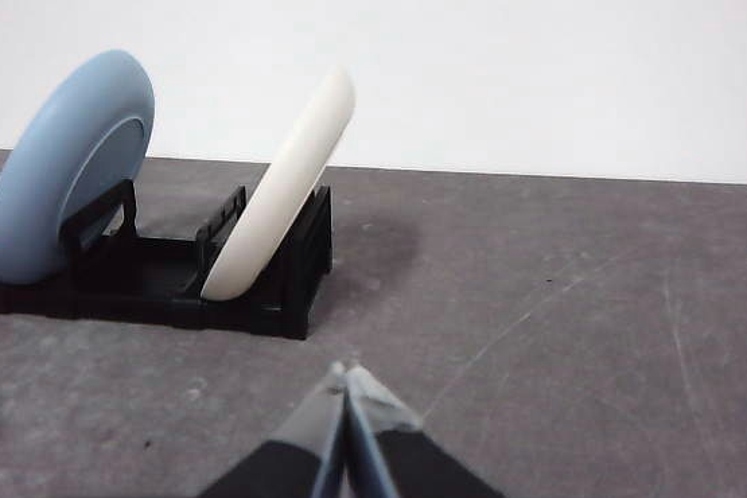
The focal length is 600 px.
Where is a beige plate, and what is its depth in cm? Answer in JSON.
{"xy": [284, 203], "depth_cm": 37.5}
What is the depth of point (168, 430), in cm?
35.5
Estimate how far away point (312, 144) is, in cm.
37.0
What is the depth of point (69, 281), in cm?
45.2
